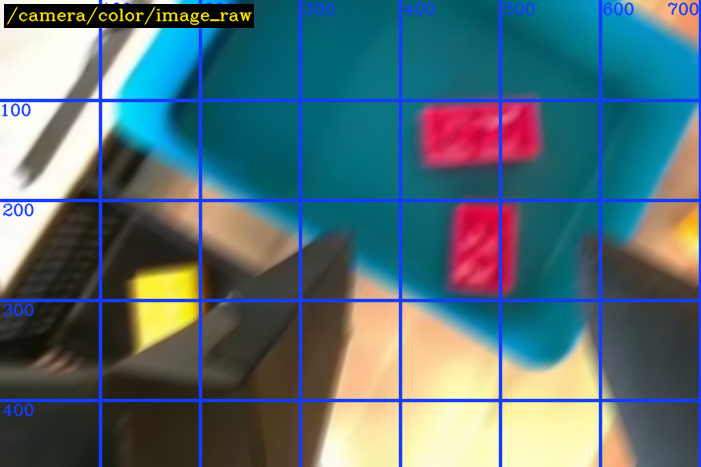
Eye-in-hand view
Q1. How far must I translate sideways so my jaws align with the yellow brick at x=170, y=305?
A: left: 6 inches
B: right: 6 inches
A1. A

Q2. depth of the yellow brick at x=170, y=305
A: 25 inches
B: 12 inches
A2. B

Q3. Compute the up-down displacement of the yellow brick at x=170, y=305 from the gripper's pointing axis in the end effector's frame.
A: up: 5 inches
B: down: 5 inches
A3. B

